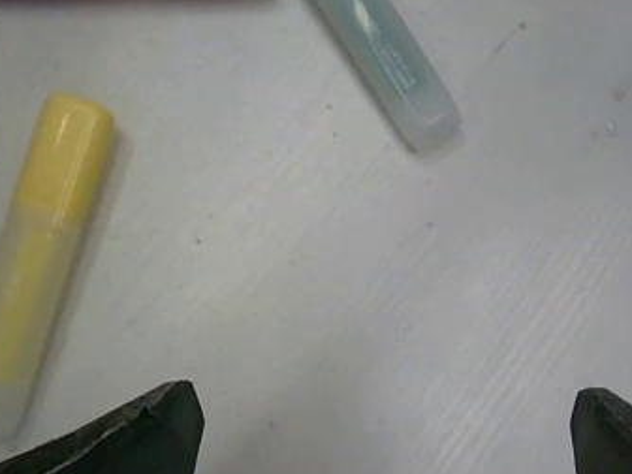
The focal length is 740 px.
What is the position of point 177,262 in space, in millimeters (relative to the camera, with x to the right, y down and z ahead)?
(-49, 10, 277)

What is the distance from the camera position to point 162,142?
0.283m

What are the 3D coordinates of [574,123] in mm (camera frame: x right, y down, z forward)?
(103, -45, 291)

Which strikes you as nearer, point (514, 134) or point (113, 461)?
point (113, 461)

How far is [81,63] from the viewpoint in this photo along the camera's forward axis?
11.30 inches

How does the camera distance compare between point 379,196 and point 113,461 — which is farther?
point 379,196

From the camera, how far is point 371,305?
27.7 cm

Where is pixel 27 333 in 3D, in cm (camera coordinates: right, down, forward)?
(-9.6, 3.3, 25.9)

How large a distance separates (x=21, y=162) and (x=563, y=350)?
8.32 inches

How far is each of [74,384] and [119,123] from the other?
9.5 centimetres

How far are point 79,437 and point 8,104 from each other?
200 millimetres

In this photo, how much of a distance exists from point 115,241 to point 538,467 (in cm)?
17.8

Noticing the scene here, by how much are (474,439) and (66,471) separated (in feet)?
0.655

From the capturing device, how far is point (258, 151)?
0.933ft

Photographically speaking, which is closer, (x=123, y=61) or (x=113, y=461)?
(x=113, y=461)

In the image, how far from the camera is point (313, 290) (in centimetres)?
27.7

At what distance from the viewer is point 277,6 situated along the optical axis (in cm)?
29.4

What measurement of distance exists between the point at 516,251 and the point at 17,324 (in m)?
0.180

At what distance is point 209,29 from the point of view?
0.291 meters

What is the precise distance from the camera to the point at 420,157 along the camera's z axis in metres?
0.286

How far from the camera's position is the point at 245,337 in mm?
273

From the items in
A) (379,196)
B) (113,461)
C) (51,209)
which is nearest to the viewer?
(113,461)

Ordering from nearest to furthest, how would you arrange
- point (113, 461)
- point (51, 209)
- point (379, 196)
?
point (113, 461) → point (51, 209) → point (379, 196)
